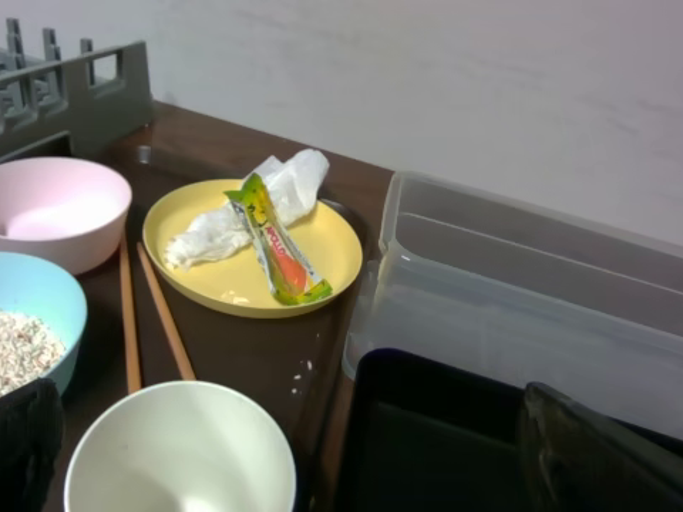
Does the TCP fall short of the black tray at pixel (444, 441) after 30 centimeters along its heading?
No.
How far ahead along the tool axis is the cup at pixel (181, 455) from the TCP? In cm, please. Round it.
8 centimeters.
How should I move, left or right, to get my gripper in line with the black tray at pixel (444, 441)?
Right.
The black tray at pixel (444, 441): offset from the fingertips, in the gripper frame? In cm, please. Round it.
Right: 10 centimeters, down: 15 centimeters, forward: 14 centimeters.
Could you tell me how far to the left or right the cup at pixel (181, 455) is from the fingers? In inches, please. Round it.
Left: 2 inches.
